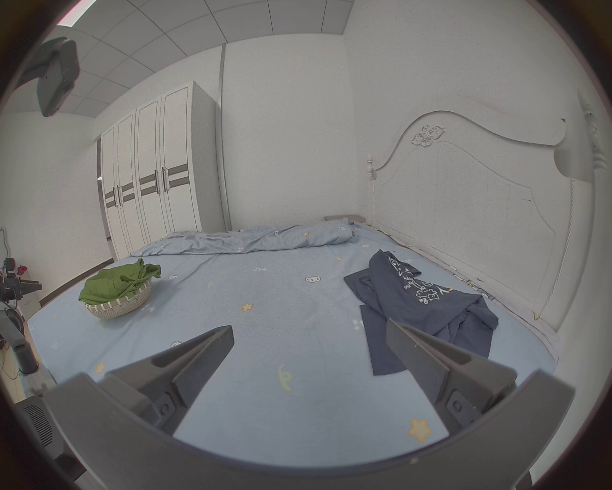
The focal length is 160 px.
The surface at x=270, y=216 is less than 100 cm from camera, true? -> No.
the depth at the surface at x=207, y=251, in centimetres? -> 87.8
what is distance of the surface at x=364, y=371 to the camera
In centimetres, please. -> 23.2
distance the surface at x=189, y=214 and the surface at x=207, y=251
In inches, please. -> 30.5
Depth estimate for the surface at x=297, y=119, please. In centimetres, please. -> 155.4
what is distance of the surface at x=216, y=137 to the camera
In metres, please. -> 1.551
